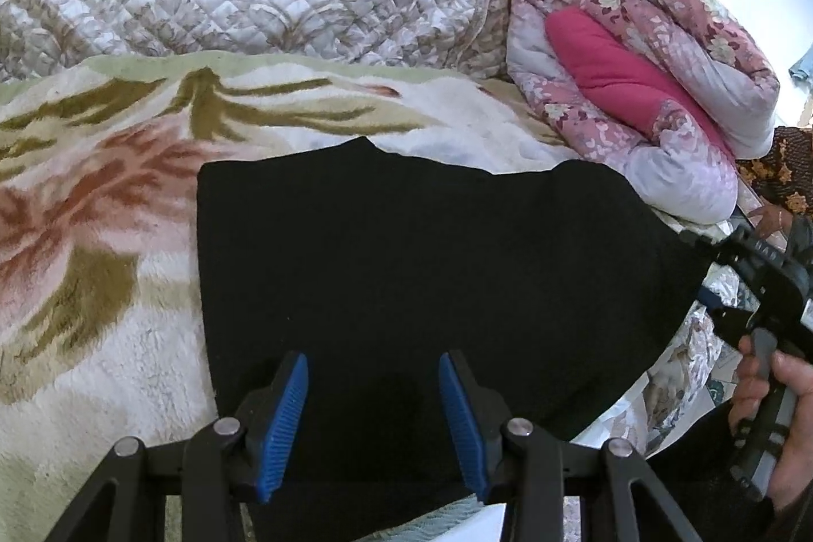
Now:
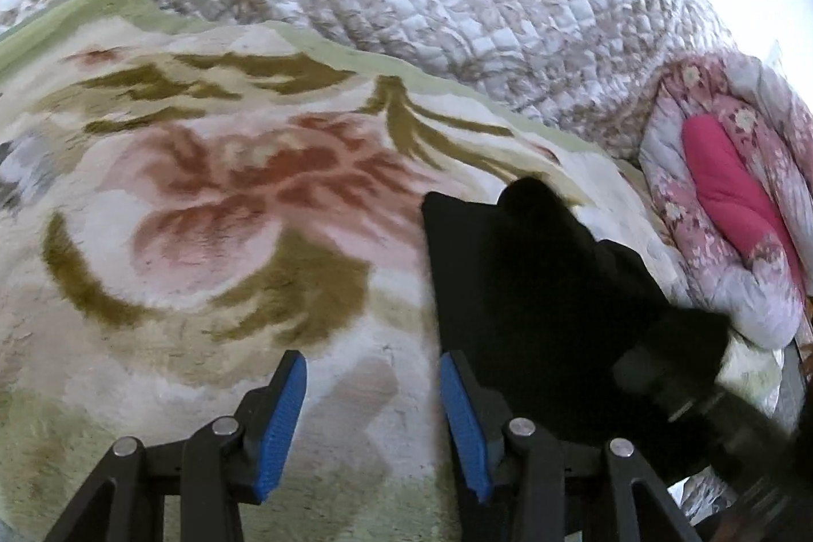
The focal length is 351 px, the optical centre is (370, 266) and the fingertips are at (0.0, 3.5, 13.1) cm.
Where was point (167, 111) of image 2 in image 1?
out of view
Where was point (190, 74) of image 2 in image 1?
[11, 136]
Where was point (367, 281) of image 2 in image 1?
[135, 272]
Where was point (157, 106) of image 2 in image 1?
out of view
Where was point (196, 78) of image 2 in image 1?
[16, 139]
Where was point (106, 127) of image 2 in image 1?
out of view
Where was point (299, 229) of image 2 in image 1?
[82, 243]
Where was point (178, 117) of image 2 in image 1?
[1, 180]
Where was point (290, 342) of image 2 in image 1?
[69, 347]
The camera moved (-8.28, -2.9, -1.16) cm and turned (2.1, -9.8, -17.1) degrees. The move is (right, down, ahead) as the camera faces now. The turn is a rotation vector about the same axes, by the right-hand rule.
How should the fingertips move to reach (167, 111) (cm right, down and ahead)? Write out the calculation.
Same point in image 1: out of view, so can't triangulate
Estimated depth ≈ 19.1 cm
Right of the camera ≈ -13.7 cm
Down from the camera ≈ -10.4 cm
From the fingertips = (right, down, depth) - fingertips = (-13.7, -10.4, 19.1) - (0.0, 3.5, 13.1) = (-13.7, -13.9, 6.0) cm
Between the fingers? no
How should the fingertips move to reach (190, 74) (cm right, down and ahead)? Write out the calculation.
Same point in image 1: (11, 136)
Lens distortion: too large to triangulate
Estimated depth ≈ 21.6 cm
Right of the camera ≈ -13.9 cm
Down from the camera ≈ -14.9 cm
From the fingertips = (right, down, depth) - fingertips = (-13.9, -14.9, 21.6) - (0.0, 3.5, 13.1) = (-13.9, -18.4, 8.5) cm
Between the fingers? no
